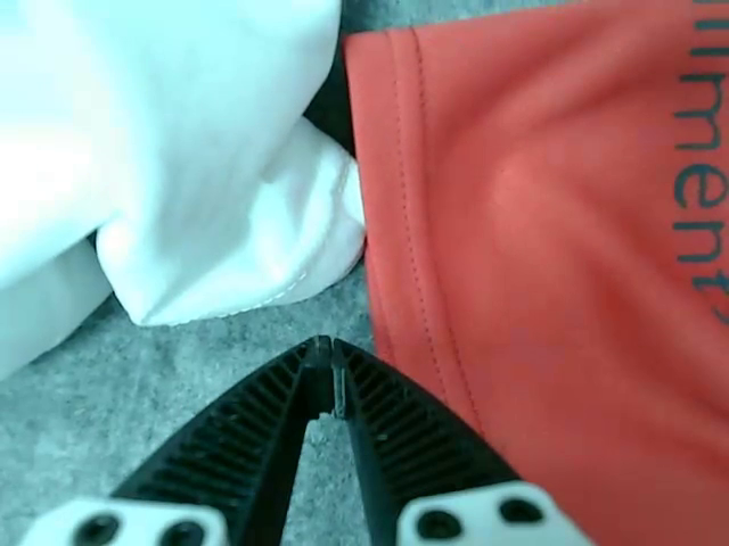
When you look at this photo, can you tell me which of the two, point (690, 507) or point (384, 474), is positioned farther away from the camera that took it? point (690, 507)
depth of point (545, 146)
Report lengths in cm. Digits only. 13.3
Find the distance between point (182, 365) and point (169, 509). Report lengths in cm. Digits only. 7.1
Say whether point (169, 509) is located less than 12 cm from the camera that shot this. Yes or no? yes
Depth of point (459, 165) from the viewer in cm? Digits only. 13.4
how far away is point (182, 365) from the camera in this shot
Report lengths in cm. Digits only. 14.3
